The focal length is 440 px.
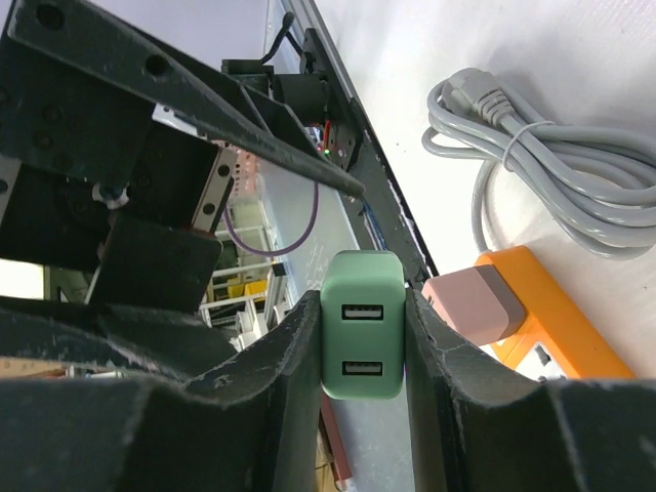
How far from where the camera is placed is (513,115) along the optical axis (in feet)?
0.766

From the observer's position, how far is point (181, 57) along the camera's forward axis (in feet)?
0.575

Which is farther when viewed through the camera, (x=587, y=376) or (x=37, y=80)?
(x=587, y=376)

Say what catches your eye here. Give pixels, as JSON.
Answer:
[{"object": "coiled grey cable", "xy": [561, 173]}]

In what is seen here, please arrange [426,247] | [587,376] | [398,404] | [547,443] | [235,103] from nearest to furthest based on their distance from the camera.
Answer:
1. [547,443]
2. [235,103]
3. [587,376]
4. [426,247]
5. [398,404]

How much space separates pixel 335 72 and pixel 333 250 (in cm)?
23.2

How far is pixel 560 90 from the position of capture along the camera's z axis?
0.751 ft

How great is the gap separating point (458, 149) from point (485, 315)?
0.338 ft

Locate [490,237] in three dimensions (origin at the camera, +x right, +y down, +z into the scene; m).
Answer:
(0.115, -0.006, 0.303)

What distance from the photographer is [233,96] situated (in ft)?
0.629

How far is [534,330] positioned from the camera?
233mm

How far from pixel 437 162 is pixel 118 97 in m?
0.244

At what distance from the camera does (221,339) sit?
20.3 cm

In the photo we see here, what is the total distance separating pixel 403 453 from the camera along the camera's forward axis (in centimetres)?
50.2

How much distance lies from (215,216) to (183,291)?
0.039 meters

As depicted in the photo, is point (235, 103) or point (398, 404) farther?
point (398, 404)

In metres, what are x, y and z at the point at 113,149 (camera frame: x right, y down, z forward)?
(-0.083, -0.038, 0.180)

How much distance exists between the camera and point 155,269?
0.208 metres
